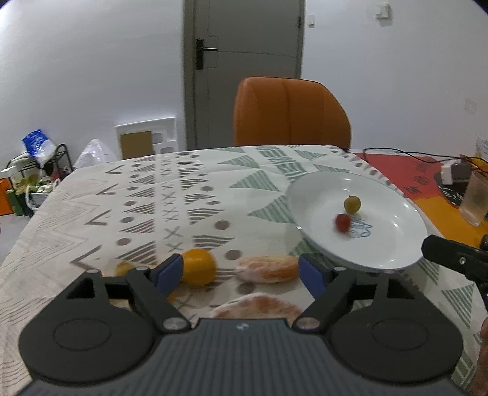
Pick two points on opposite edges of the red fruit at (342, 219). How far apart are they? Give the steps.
True size ≈ 2.4 cm
Endpoints: (341, 232), (344, 213)
Apparent size = √((344 − 341)² + (232 − 213)²) = 19 px
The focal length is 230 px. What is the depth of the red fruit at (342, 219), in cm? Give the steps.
Depth = focal length × true size ÷ apparent size = 230 × 2.4 ÷ 19 = 29.1 cm
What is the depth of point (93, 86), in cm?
120.2
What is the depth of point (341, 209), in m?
0.317
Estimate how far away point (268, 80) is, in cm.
71.9
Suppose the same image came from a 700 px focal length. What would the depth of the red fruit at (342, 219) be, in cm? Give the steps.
Depth = focal length × true size ÷ apparent size = 700 × 2.4 ÷ 19 = 88.4 cm
